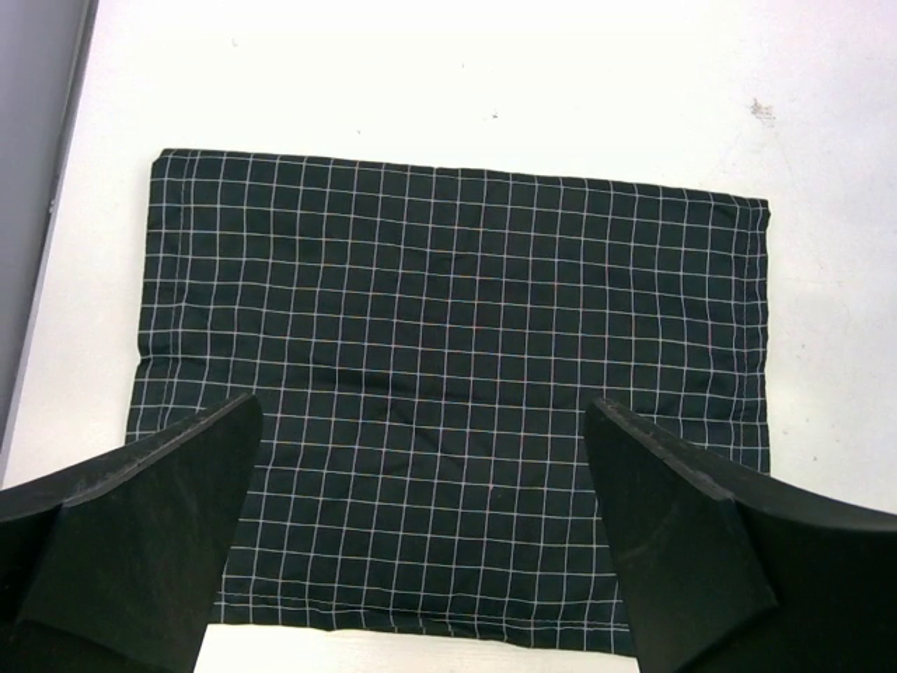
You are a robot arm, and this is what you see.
Ignoring sideways offset, the cloth seen at (425,323) is ahead of the fingertips along the gripper's axis by 0.15 m.
